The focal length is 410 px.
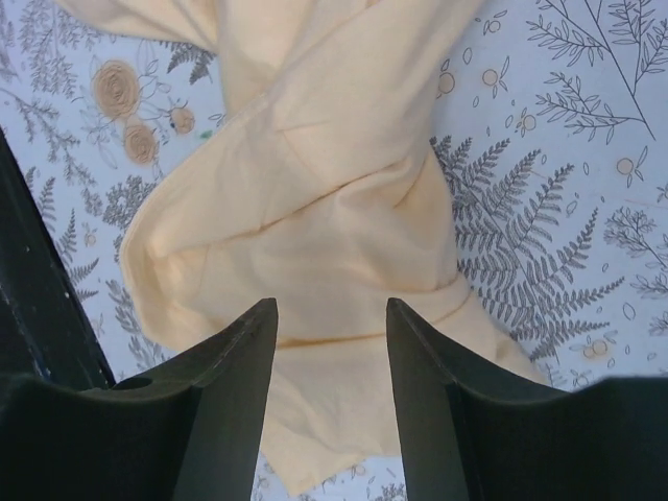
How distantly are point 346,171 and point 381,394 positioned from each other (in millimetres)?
127

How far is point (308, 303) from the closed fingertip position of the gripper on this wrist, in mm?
77

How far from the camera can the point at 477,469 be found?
6.1 cm

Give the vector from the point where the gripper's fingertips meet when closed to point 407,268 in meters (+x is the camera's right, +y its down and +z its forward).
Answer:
(0.041, -0.012, 0.073)

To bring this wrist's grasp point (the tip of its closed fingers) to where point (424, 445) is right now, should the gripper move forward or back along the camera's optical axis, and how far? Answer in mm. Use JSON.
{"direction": "back", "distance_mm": 61}

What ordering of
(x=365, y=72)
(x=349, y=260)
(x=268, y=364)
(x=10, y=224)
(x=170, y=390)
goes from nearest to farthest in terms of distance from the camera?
(x=170, y=390) → (x=268, y=364) → (x=365, y=72) → (x=349, y=260) → (x=10, y=224)

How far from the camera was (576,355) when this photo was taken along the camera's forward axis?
0.248 metres

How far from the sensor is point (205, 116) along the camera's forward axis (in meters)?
0.278

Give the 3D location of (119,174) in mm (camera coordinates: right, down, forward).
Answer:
(-161, -60, 305)

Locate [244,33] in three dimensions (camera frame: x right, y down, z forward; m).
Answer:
(-0.048, -0.118, 0.218)

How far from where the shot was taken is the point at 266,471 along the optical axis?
1.073 feet

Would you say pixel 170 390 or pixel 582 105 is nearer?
pixel 170 390

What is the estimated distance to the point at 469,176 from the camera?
24.3 cm

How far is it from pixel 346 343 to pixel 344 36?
0.517 ft

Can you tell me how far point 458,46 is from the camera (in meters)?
0.231

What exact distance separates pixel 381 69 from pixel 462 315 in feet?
0.444

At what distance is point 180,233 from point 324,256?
115 millimetres

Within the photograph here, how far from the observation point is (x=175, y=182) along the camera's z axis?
25.7 cm

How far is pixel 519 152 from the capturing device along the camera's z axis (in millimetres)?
234

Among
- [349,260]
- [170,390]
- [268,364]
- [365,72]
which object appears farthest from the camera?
[349,260]

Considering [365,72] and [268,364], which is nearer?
[268,364]

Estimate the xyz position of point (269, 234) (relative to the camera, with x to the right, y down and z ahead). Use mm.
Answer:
(-37, -12, 236)

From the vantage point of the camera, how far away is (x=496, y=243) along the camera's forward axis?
0.810 feet

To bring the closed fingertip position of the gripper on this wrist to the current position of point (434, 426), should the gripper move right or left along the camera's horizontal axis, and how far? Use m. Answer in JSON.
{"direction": "right", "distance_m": 0.021}

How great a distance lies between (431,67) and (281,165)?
0.287 feet

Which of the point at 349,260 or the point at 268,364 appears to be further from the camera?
the point at 349,260

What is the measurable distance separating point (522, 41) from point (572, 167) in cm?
7.5
